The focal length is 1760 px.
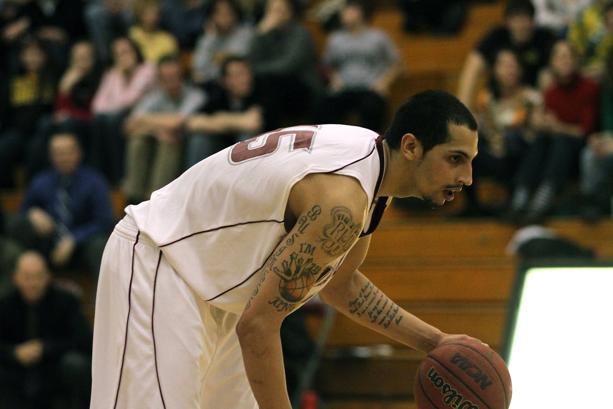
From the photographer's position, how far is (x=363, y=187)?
19.6 ft

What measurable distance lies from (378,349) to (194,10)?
813cm

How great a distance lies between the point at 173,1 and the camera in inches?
895

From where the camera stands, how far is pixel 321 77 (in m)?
19.9

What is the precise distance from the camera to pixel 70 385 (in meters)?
14.9

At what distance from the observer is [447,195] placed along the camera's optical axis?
627 centimetres

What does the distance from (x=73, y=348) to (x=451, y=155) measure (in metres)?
9.46

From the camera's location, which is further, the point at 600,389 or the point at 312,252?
the point at 600,389

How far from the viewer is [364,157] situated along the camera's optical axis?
6.11 m

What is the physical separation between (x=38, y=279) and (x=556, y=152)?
15.4ft

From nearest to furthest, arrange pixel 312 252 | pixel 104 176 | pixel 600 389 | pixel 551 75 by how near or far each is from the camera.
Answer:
pixel 312 252 → pixel 600 389 → pixel 551 75 → pixel 104 176

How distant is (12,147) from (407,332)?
46.7 feet

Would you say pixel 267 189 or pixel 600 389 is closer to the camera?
pixel 267 189

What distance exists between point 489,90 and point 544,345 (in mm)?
6314

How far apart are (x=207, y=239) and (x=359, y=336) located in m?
9.49

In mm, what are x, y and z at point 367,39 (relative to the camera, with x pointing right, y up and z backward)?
(650, 1772, -18825)

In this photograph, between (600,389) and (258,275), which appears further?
(600,389)

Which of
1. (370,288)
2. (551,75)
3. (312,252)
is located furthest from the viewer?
(551,75)

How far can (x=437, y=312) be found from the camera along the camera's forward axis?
50.3 feet

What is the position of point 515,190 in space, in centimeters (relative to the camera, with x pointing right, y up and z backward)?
(189, 13, -1585)

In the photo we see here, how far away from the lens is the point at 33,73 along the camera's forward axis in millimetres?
21303

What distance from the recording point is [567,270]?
11035 millimetres

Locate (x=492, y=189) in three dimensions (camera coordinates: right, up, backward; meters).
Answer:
(1.83, 0.15, -17.25)
